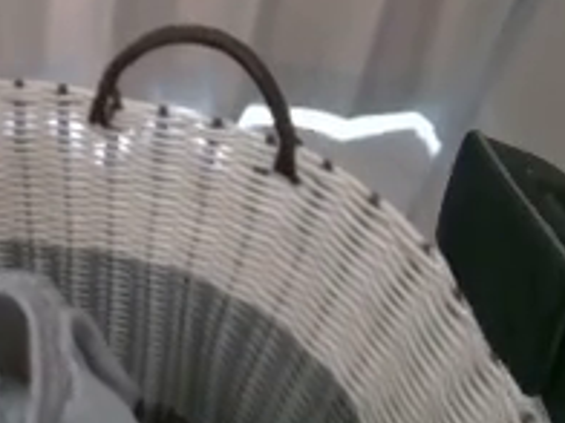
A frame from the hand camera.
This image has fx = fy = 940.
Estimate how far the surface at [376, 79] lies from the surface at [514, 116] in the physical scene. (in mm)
384
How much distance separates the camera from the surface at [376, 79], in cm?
163.4
